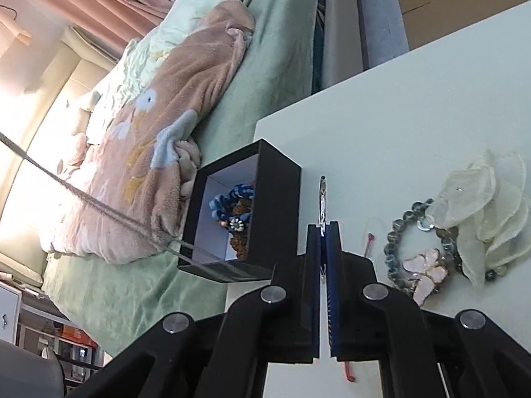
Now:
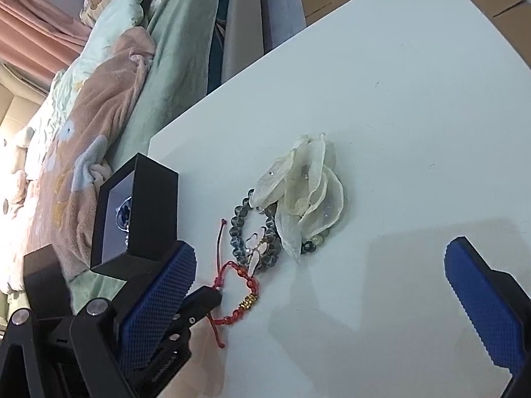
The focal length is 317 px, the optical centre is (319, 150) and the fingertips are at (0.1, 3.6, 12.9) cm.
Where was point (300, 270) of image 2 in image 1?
[479, 302]
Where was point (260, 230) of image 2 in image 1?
[429, 251]
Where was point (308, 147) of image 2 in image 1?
[494, 164]
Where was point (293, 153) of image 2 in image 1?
[491, 170]
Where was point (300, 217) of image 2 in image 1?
[488, 243]
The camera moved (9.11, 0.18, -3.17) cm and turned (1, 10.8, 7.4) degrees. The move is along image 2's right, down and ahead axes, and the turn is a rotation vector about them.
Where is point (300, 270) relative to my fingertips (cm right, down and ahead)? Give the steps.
In image 1: (479, 302)
Lens distortion: too large to triangulate
Estimated depth ≈ 21.2 cm
Right of the camera ≈ -1.4 cm
Down from the camera ≈ 8.5 cm
From the fingertips = (right, down, depth) - fingertips = (-1.4, 8.5, 21.2) - (0.1, 3.6, 12.9) = (-1.5, 4.9, 8.3) cm
Between the fingers? no
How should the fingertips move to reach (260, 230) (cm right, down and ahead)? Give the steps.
In image 1: (429, 251)
Lens distortion: too large to triangulate
Estimated depth ≈ 24.7 cm
Right of the camera ≈ -4.8 cm
Down from the camera ≈ 6.4 cm
From the fingertips = (right, down, depth) - fingertips = (-4.8, 6.4, 24.7) - (0.1, 3.6, 12.9) = (-4.9, 2.8, 11.8) cm
Between the fingers? no
